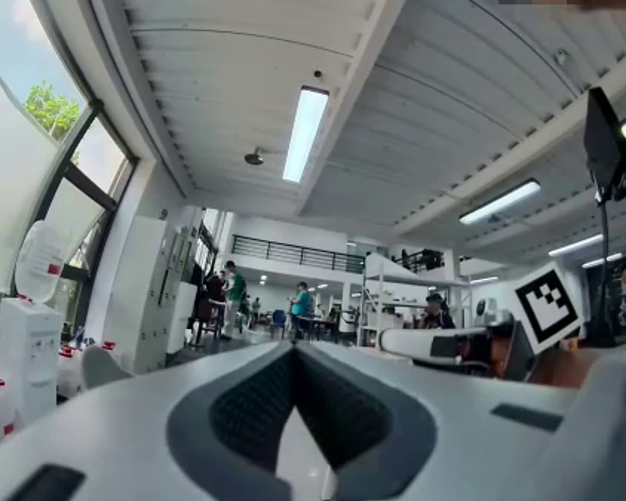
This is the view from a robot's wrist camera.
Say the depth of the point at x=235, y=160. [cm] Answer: 257.3 centimeters
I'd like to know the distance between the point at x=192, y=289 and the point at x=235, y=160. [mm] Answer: 1909 millimeters
